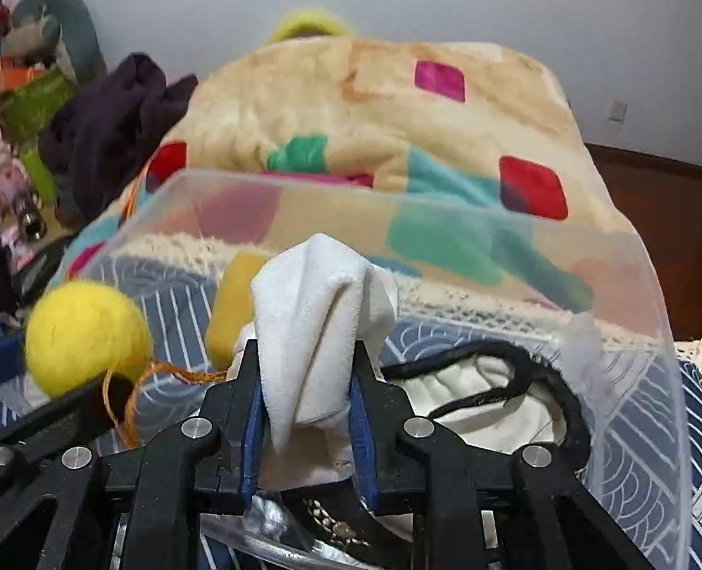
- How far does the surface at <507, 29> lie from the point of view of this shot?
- The distance between the lens and the surface at <507, 29> is 111.7 cm.
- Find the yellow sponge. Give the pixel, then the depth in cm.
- <233, 309>, 18.8 cm
